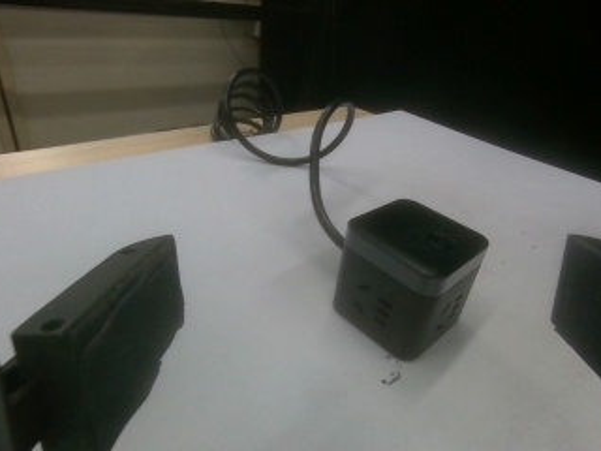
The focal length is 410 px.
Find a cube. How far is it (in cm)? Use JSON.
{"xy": [408, 277], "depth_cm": 18.8}
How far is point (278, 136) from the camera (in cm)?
46.8
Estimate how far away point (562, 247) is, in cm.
34.2
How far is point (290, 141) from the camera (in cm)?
45.8
